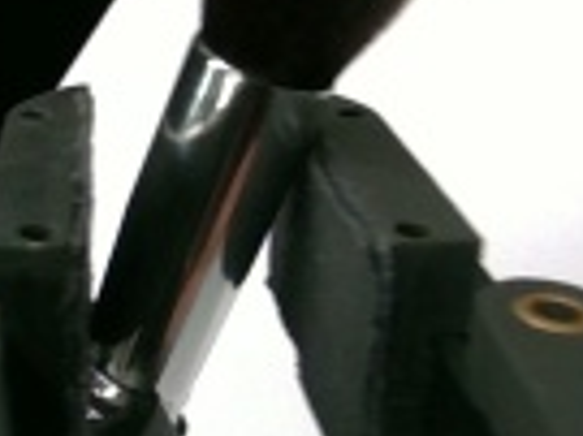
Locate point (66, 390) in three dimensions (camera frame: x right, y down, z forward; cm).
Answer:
(-1.9, 1.4, 7.7)

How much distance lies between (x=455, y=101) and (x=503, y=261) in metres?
0.07

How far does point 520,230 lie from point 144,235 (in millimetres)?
191

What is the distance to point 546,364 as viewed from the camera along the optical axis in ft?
0.23

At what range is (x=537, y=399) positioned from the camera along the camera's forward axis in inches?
2.63

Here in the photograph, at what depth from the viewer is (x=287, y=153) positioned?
0.09 meters

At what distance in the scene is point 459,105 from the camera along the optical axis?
0.30m

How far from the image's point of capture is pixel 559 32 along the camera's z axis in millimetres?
295

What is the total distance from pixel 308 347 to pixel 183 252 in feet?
0.06

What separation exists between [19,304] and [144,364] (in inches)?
0.71

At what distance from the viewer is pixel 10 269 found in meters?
0.07

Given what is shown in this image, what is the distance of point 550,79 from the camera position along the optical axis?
287 millimetres

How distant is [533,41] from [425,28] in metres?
0.05

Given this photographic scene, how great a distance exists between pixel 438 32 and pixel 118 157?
164 millimetres

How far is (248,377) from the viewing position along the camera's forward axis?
0.29m

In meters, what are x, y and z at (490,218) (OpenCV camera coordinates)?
(0.052, -0.001, 0.272)

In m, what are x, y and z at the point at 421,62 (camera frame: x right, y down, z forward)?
(0.042, -0.053, 0.328)

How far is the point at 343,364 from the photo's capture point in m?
0.09
